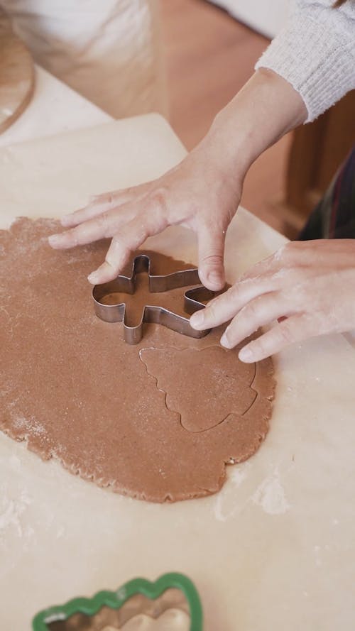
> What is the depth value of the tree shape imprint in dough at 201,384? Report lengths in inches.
About 27.0 inches from the camera.
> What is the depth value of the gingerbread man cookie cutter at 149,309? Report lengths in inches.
About 27.8 inches from the camera.
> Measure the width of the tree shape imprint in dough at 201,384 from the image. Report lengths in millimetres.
Around 68 millimetres across.
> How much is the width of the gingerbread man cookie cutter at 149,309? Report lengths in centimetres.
Roughly 6.9 centimetres.
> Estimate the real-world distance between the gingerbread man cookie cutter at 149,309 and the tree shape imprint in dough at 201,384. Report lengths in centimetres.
The distance is about 7.4 centimetres.
